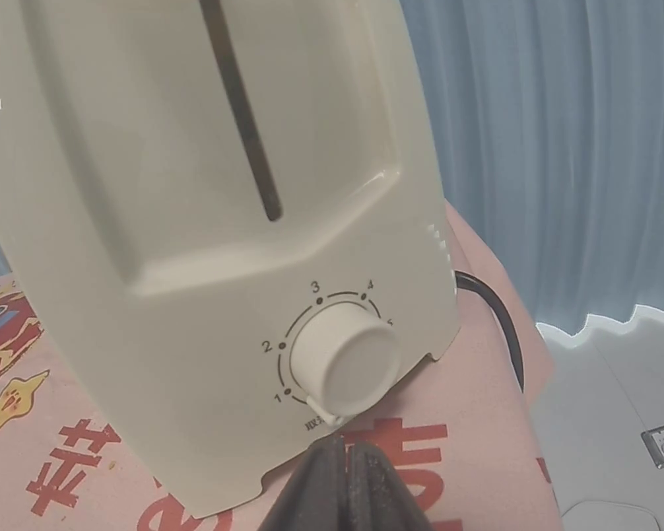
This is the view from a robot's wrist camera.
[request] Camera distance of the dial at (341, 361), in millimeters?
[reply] 81 mm
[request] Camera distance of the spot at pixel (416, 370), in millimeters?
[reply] 130 mm
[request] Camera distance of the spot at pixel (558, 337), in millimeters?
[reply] 1044 mm
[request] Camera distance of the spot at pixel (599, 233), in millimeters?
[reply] 839 mm
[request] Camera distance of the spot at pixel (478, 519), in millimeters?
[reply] 77 mm
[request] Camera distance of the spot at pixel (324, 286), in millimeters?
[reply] 88 mm
